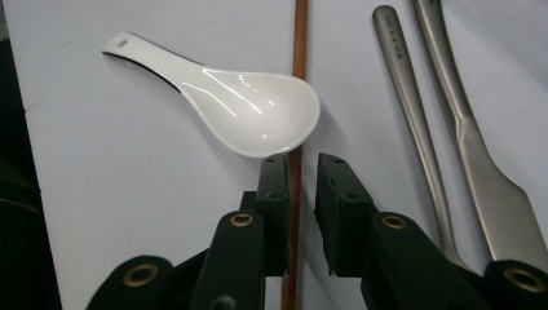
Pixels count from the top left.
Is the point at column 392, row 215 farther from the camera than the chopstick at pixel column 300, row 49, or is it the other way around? the chopstick at pixel column 300, row 49
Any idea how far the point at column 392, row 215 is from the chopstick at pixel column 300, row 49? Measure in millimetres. 105 millimetres
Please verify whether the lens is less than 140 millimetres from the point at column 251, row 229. yes
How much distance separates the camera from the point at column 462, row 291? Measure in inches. 1.9 inches
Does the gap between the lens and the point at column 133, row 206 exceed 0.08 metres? yes
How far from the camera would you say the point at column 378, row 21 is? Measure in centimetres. 14.8 centimetres
